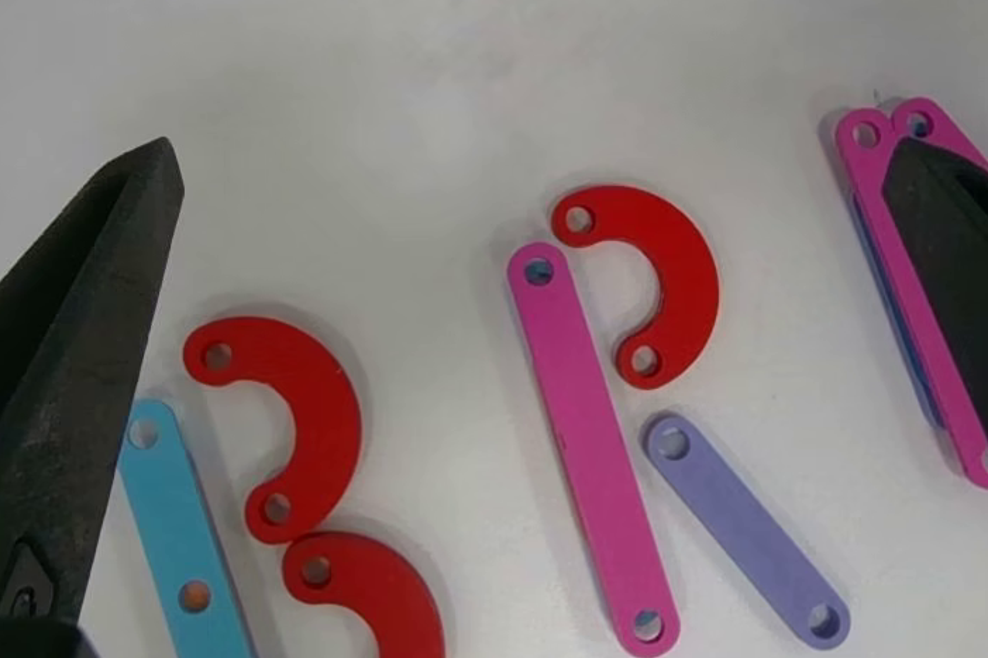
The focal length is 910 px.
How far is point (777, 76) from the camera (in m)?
0.321
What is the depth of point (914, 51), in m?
0.326
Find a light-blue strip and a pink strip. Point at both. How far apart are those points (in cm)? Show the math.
Light-blue strip: at (212, 640), depth ~ 26.5 cm
Pink strip: at (568, 372), depth ~ 28.7 cm
Offset across the image ~ 13.0 cm
Depth offset = 28.7 - 26.5 = 2.2 cm
Total distance = sqrt(offset across the image**2 + depth offset**2) = sqrt(13.0**2 + 2.2**2) = 13.2 cm
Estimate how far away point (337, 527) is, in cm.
28.4
